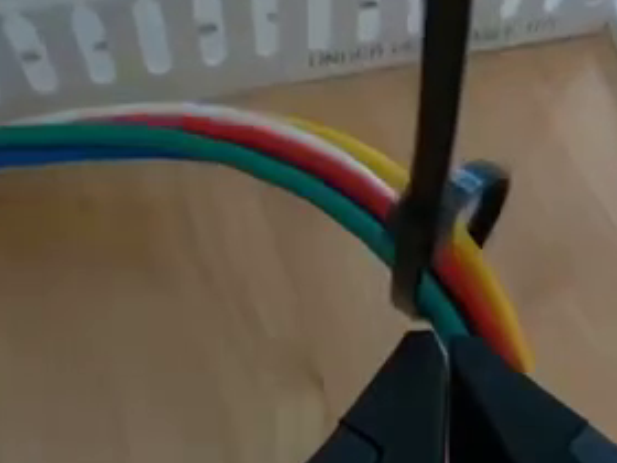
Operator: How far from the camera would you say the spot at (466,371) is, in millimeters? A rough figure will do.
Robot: 86 millimeters
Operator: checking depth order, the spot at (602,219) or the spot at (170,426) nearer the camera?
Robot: The spot at (170,426)
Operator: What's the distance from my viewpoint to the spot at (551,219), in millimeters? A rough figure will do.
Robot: 186 millimeters
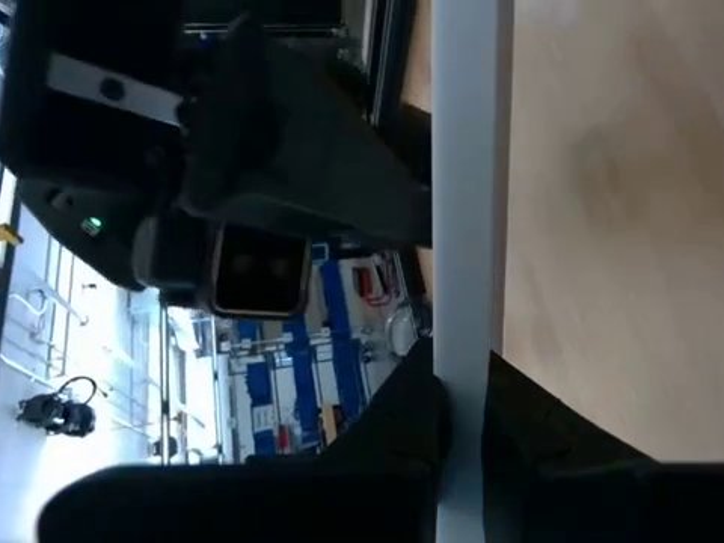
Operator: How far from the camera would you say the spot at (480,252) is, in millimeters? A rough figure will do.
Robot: 75 millimeters
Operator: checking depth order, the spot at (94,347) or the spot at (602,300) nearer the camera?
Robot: The spot at (602,300)
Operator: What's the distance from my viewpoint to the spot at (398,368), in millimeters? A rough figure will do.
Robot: 89 millimeters
